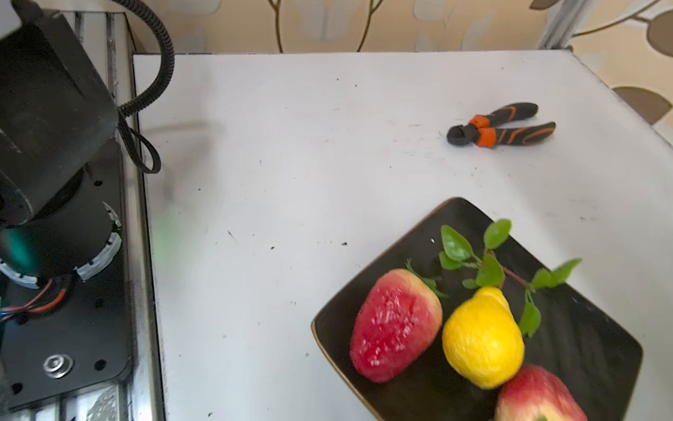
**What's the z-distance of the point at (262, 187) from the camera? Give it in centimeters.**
roughly 34.0 centimeters

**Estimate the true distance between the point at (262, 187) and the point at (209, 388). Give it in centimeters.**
roughly 17.0 centimeters

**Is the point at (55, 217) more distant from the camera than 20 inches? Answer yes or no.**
no

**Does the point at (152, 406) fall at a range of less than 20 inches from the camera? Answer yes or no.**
yes

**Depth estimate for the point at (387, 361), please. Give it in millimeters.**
roughly 219 millimeters

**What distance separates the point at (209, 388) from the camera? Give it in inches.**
roughly 9.0 inches

